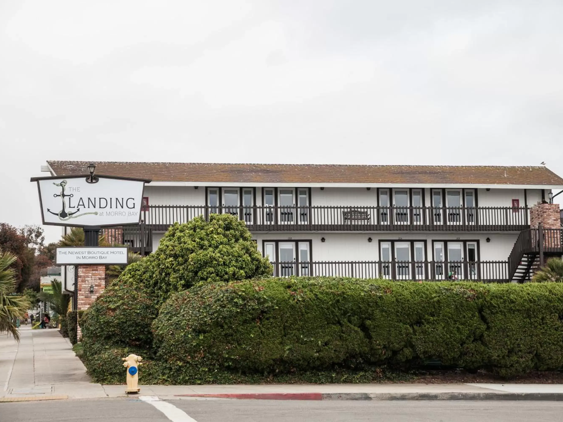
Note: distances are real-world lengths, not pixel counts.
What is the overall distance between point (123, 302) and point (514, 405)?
875 centimetres

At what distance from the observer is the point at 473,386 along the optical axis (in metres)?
16.1

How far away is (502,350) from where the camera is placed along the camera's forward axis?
16415 mm

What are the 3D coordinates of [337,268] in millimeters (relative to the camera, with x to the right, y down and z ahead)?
(2581, 2693, 33405)

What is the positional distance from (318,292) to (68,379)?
6121 mm

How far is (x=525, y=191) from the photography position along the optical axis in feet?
119

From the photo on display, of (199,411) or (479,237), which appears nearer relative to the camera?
(199,411)

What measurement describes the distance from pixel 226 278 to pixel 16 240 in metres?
52.2

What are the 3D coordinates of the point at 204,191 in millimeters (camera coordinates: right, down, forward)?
(-3650, -912, 34054)

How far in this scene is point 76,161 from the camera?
3612 centimetres

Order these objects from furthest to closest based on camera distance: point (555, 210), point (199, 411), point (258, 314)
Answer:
point (555, 210), point (258, 314), point (199, 411)

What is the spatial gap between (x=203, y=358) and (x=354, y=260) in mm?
19566

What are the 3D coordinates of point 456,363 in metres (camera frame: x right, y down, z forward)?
(4.06, 3.53, 16.60)

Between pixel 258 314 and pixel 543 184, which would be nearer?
pixel 258 314

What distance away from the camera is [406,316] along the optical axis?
16.2 metres

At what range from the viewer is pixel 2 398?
13.7 metres

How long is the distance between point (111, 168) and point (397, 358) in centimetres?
2303

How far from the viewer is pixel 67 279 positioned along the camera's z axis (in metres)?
33.1

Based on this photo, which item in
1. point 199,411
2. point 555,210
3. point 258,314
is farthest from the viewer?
point 555,210

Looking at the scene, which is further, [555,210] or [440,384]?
[555,210]

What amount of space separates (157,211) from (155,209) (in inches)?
4.5

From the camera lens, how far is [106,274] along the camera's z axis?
26122 millimetres

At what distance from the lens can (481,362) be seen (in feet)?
54.3
